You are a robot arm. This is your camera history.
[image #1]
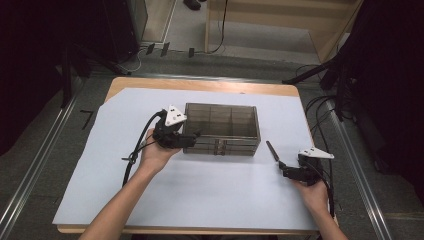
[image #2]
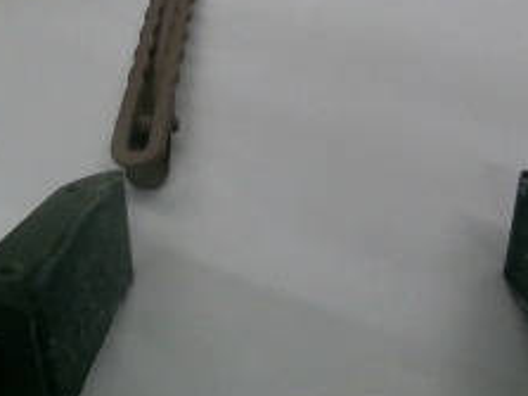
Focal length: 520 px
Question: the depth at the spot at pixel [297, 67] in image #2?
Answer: 0.124 metres

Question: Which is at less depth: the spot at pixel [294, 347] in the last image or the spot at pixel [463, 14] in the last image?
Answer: The spot at pixel [294, 347] in the last image

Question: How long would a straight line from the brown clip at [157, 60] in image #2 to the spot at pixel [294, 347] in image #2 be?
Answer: 0.069 metres

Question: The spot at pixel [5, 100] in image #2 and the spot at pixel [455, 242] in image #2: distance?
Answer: 0.107 metres

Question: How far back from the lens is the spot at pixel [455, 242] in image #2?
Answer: 0.103 metres

